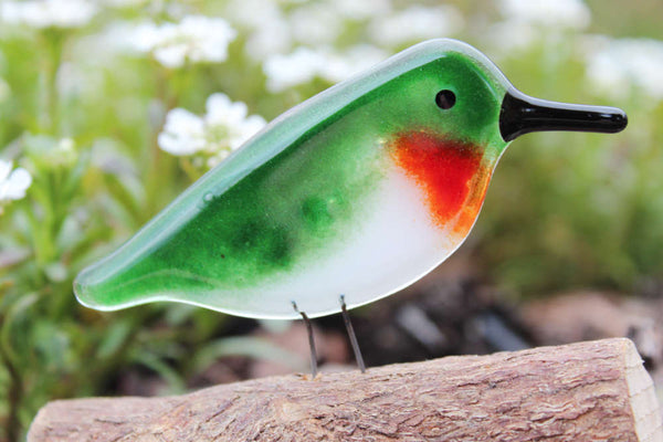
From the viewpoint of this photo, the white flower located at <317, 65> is 30 cm away.
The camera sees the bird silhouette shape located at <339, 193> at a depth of 23 cm.
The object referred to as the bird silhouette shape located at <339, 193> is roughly 13 cm long.
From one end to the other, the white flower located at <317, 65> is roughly 4 cm.
